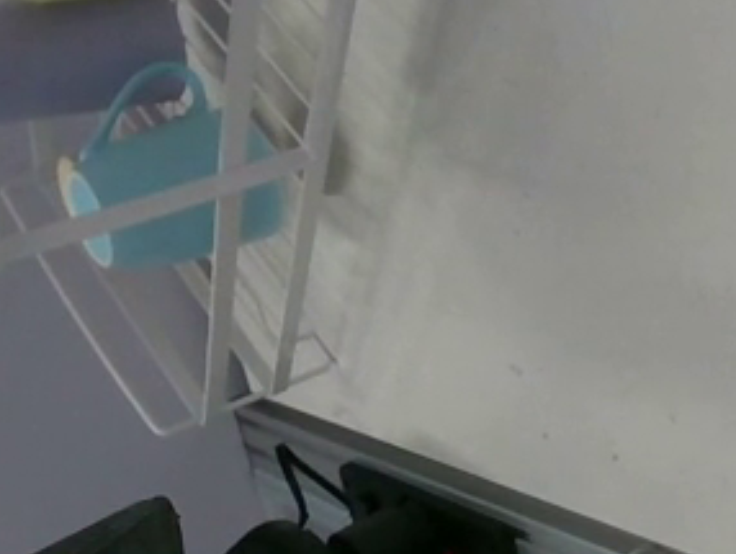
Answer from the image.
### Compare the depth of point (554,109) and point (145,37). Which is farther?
point (145,37)

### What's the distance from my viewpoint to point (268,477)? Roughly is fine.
93 centimeters

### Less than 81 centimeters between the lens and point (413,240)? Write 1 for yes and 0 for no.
1

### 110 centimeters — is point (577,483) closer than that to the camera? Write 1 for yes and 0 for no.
1

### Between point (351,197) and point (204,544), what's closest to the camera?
point (351,197)

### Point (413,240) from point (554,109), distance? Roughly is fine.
16 centimeters

